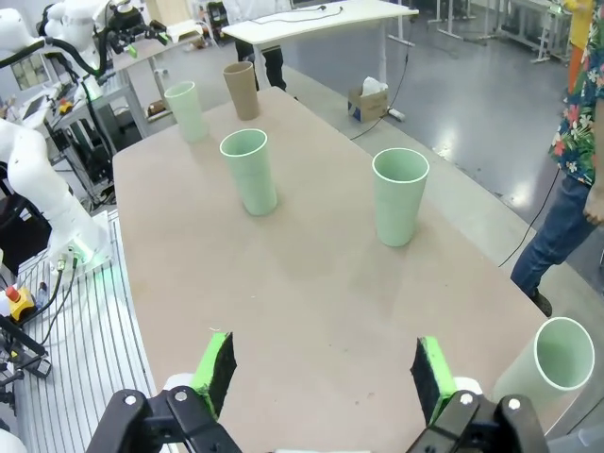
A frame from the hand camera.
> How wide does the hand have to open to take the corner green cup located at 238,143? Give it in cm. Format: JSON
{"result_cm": 6.9}
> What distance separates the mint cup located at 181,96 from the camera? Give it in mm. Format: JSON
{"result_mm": 807}
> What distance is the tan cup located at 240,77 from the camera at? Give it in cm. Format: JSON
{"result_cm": 85.4}
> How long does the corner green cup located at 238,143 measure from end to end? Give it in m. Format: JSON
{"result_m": 0.173}
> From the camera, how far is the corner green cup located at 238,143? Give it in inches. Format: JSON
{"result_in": 24.8}
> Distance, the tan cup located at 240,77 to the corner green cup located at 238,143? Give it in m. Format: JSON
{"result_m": 0.346}
